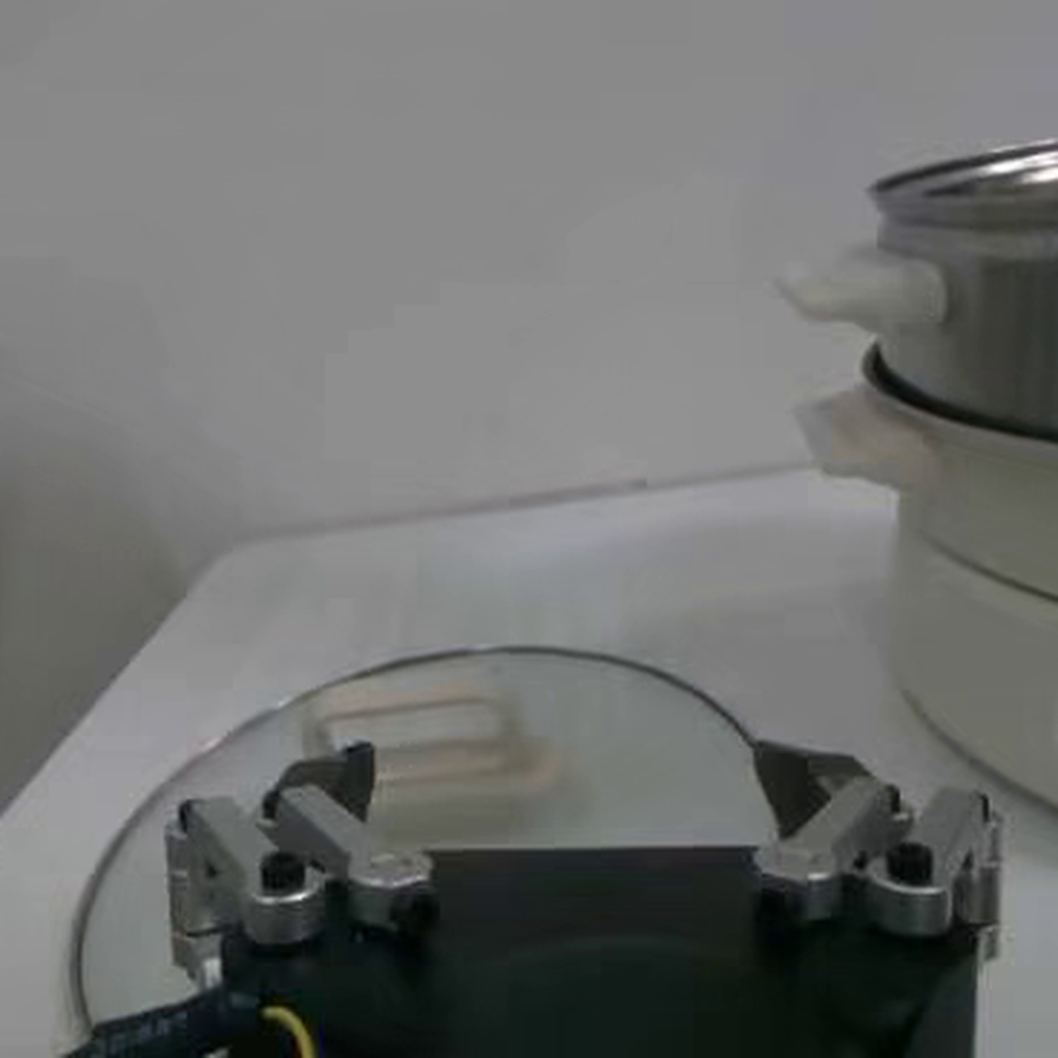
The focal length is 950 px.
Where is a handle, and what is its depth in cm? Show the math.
Position in the image: (884, 291)
Opposite edges: (780, 290), (944, 290)
Size in pixels = 944 - 780 = 164 px
Real size ~ 5.8 cm
Distance = focal length * real size / size in pixels = 950 * 5.8 / 164 = 33.6 cm
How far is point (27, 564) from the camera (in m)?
0.79
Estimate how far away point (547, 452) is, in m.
0.73
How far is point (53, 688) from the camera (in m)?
0.83
